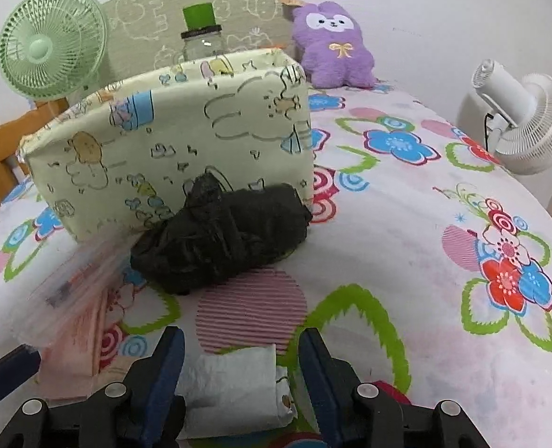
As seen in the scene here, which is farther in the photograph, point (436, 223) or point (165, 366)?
point (436, 223)

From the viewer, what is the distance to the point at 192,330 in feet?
0.441

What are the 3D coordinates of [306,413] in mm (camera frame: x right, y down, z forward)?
(14, 76, 99)

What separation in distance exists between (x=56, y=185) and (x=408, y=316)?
0.232 meters

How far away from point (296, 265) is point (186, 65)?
228 millimetres

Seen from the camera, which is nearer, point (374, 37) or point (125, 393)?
point (125, 393)

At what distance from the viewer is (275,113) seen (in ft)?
0.491

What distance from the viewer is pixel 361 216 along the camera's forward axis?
191 millimetres

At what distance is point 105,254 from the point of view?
15.2 cm

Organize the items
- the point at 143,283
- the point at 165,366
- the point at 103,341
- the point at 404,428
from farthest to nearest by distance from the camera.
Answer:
the point at 143,283
the point at 103,341
the point at 165,366
the point at 404,428

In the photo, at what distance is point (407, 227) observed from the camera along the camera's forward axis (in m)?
0.179

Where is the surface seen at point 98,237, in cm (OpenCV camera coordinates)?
(-11.6, 0.6, 16.5)

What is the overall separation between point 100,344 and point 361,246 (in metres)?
0.161

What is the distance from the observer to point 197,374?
0.102 m

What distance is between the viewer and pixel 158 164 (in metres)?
0.164

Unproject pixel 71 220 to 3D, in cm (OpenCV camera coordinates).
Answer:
(-15.3, -0.7, 18.1)

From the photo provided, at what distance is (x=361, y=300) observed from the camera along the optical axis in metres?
0.140

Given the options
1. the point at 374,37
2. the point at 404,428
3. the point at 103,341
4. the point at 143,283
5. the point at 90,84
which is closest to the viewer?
the point at 404,428

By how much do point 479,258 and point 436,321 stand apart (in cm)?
6.3

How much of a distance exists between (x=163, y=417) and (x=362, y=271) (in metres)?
0.124

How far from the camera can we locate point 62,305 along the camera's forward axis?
12.7cm

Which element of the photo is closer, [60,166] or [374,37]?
[60,166]

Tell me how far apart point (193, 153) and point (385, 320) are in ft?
0.453
